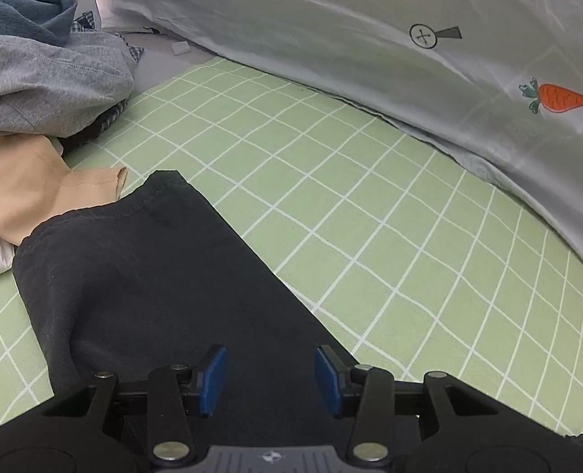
Tell me the distance between the camera and the green grid mat @ [407, 234]. Report lengths in cm. -> 26.3 cm.
Does the spot at pixel [316, 11] lie farther from the camera than the spot at pixel [200, 208]? (yes/no) -> Yes.
Could you estimate how far the spot at pixel [313, 82] is from the camera? Report lengths in cm. -> 37.6 cm.
how far apart the green grid mat @ [407, 234] and the spot at pixel [18, 141]
Report lengths in cm. -> 34.9 cm.
How far would I have to move to get from the spot at pixel [163, 1] to the spot at pixel [94, 73] in a straight line? Report lengths in cm. -> 29.0 cm.
The spot at pixel [94, 73] and the spot at pixel [163, 1]: which one is nearer to the camera? -> The spot at pixel [94, 73].
Does the spot at pixel [18, 141] appear closer to the camera than the spot at pixel [325, 63] in this picture? (yes/no) -> Yes.
